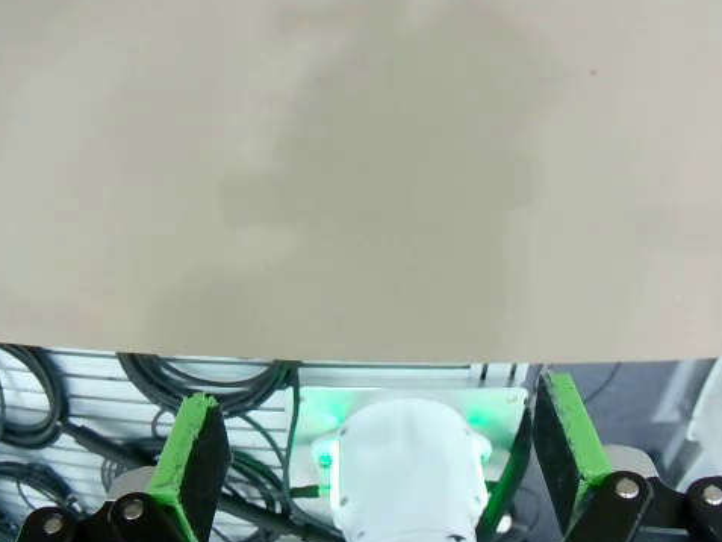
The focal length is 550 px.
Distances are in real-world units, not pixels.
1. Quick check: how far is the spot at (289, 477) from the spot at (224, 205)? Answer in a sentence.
The spot at (289, 477) and the spot at (224, 205) sit about 395 mm from each other.
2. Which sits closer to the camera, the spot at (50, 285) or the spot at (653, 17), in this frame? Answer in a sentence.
Of the spot at (50, 285) and the spot at (653, 17), nearest the camera position is the spot at (653, 17).
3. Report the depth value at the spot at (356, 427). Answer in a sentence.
From where the picture was taken, the spot at (356, 427) is about 513 mm away.
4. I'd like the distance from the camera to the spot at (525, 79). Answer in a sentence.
The spot at (525, 79) lies at roughly 248 mm from the camera.
